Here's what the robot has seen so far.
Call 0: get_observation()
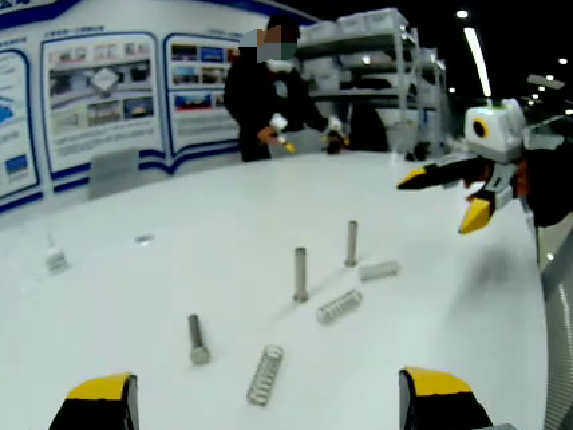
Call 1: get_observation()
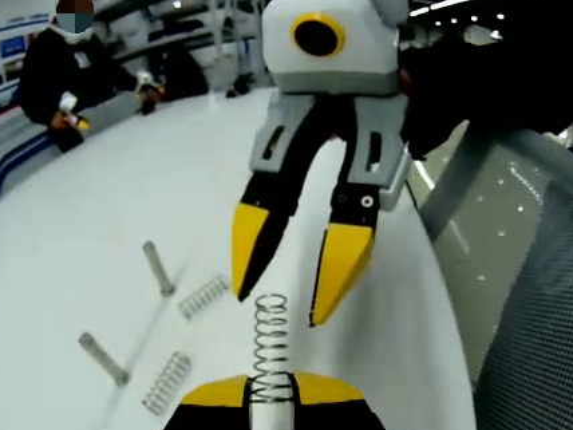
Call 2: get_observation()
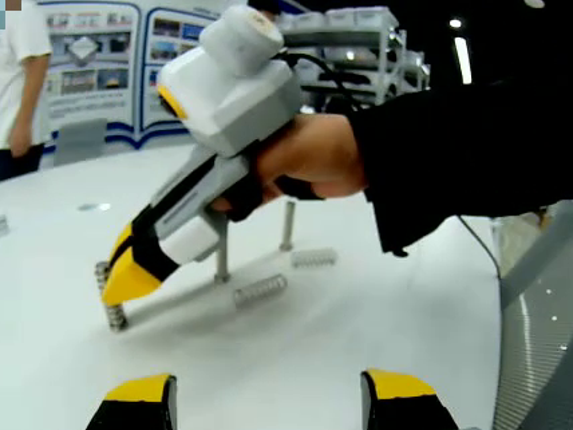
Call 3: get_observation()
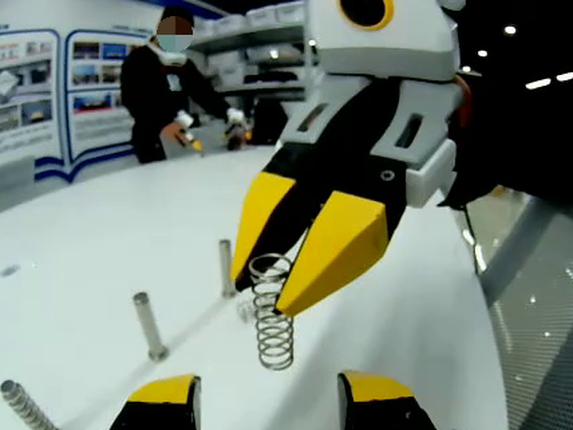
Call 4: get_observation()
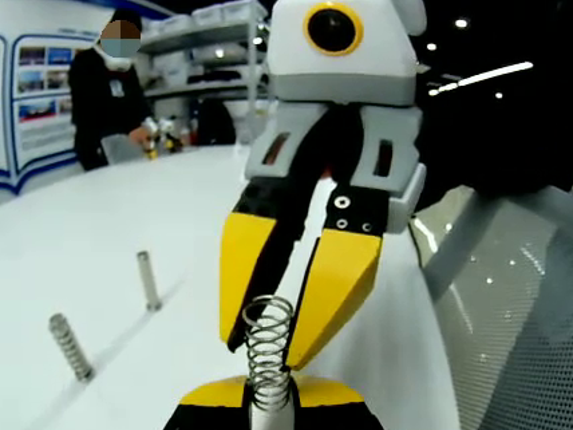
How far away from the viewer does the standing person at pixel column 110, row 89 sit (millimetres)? 1054
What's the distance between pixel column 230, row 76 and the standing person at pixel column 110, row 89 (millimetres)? 1268
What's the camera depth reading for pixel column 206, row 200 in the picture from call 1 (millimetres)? 404
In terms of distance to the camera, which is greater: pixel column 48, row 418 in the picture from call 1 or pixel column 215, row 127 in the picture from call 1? pixel column 215, row 127 in the picture from call 1
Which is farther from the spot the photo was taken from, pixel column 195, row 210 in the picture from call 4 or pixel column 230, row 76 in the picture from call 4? pixel column 230, row 76 in the picture from call 4
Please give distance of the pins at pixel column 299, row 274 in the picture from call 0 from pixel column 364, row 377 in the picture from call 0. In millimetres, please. 121
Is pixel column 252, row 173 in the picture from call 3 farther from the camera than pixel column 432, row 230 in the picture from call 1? Yes.
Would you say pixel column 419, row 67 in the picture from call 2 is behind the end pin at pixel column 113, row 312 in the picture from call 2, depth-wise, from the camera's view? Yes.
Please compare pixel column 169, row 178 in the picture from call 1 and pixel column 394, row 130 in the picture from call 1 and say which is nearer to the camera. pixel column 394, row 130 in the picture from call 1
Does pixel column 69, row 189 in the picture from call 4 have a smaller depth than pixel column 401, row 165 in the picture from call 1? No.
